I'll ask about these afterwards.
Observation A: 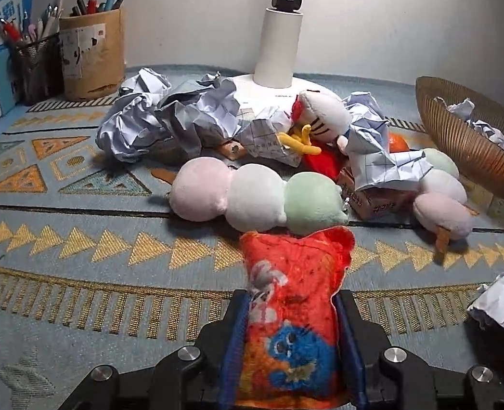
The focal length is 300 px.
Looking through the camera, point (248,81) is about 0.366 m away.
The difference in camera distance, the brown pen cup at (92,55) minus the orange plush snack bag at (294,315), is 0.207 m.
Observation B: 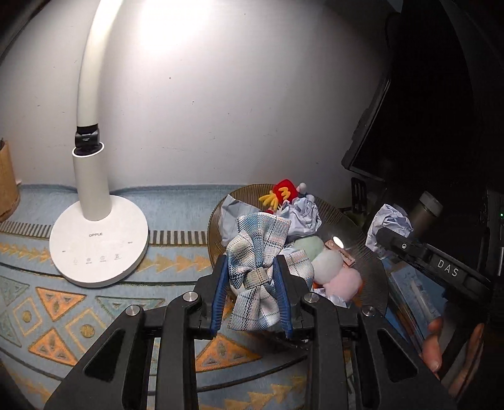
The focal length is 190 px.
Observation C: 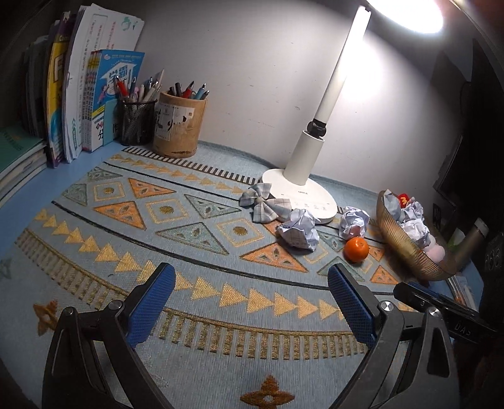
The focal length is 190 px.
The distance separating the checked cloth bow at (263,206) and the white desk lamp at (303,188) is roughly 0.124 m.
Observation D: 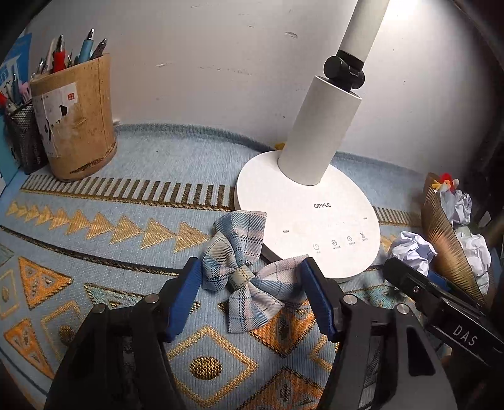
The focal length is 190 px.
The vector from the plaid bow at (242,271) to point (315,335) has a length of 0.072 m.
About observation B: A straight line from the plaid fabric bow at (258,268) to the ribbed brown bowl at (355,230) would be 0.266 m long.
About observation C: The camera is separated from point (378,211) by 0.321 m.
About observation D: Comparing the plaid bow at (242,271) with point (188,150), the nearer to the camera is the plaid bow at (242,271).
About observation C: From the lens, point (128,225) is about 0.196 m away.
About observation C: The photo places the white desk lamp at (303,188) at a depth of 0.366 m.
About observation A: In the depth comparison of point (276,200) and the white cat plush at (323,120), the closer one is point (276,200).
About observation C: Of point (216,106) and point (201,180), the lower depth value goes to point (201,180).
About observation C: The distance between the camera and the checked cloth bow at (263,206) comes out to 0.281 m.
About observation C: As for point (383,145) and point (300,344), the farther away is point (383,145).
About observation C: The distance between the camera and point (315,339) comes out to 0.151 m.
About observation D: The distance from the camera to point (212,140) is 0.222 m.
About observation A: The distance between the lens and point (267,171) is 0.198 m.
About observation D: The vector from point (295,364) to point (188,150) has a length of 0.225 m.
